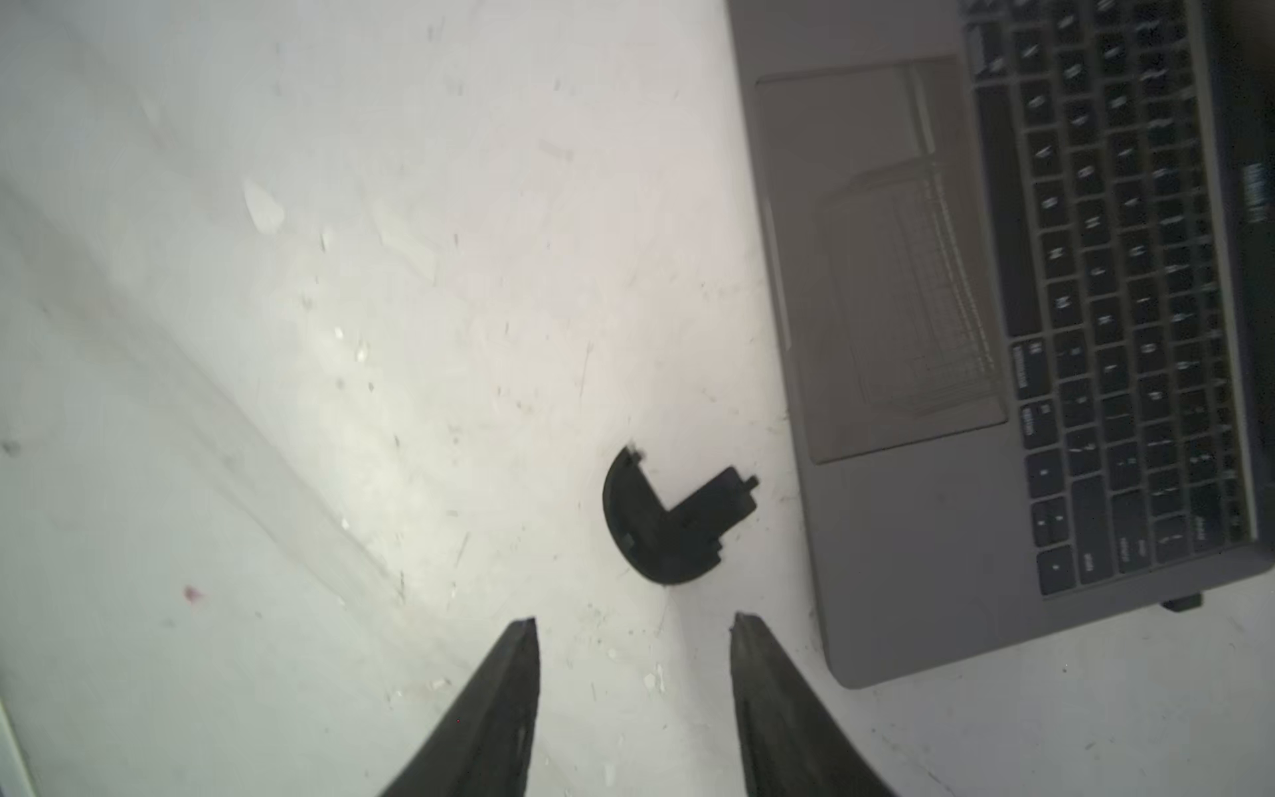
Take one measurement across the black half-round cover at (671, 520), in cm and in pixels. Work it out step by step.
True size ≈ 5.0 cm
Endpoints: (603, 506), (726, 532)
Size in the image = √((726 − 603)² + (532 − 506)²) = 126 px
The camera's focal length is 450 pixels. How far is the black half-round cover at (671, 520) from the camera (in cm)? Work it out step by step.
Depth = focal length × true size / size in the image = 450 × 5.0 / 126 = 17.9 cm
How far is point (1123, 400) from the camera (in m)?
0.186
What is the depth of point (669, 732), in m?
0.176
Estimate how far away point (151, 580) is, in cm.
15.5
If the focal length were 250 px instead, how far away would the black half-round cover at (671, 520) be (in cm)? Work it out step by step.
Depth = focal length × true size / size in the image = 250 × 5.0 / 126 = 9.9 cm
